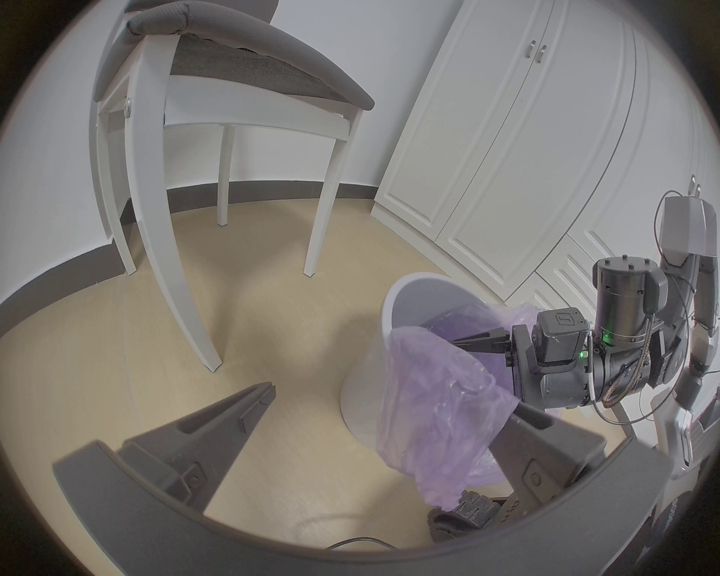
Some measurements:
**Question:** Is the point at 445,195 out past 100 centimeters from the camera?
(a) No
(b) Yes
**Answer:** (a)

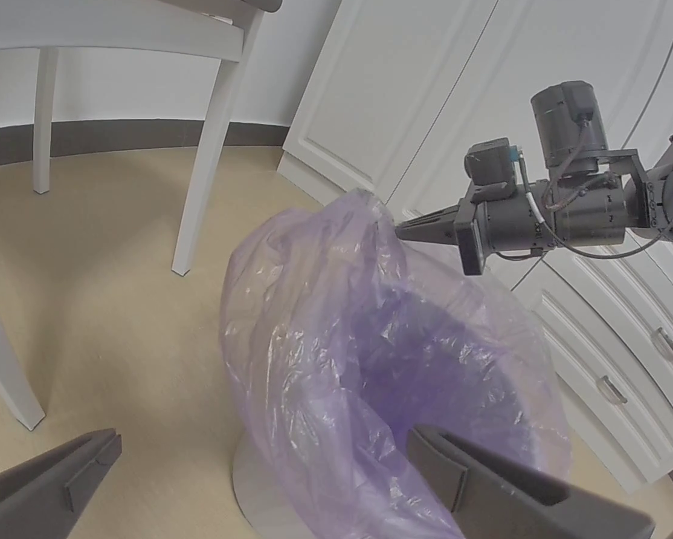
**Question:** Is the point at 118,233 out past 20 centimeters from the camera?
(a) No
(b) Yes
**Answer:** (b)

